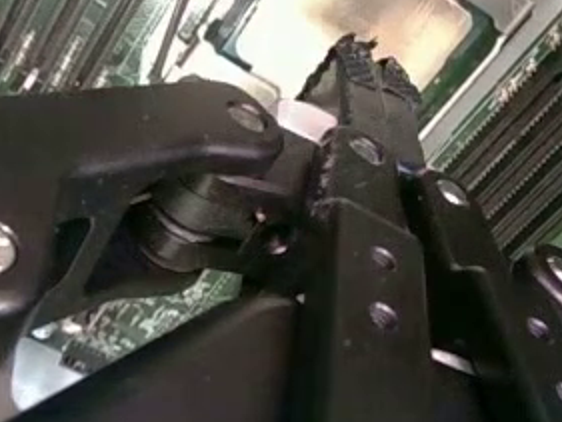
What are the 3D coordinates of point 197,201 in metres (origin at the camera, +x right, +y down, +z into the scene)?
(-0.011, -0.001, 0.107)

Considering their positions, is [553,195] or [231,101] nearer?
[231,101]

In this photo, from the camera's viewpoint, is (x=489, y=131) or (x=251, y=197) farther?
(x=489, y=131)

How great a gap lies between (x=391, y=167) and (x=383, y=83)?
3.3 cm

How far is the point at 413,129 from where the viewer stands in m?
0.144

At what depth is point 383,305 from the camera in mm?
86

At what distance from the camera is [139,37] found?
18.6 cm

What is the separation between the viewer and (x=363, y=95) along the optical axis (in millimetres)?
144

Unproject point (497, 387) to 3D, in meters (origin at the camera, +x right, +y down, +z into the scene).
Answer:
(0.024, 0.019, 0.088)

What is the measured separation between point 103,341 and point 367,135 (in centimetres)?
14.8

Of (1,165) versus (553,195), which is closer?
(1,165)

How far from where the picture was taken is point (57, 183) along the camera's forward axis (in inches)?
3.23

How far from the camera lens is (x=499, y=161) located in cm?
20.3

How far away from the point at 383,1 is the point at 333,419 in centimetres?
12.3

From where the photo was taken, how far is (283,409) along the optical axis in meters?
0.075

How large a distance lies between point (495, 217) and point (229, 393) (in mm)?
153

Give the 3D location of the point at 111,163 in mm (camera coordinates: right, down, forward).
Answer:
(-19, -5, 90)

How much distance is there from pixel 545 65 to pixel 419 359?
12.7 centimetres

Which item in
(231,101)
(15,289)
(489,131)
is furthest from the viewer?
(489,131)

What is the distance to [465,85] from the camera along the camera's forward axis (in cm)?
18.4

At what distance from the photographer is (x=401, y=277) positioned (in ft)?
0.302

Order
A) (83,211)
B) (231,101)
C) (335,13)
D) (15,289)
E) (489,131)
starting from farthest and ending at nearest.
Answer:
(489,131) > (335,13) > (231,101) > (83,211) > (15,289)
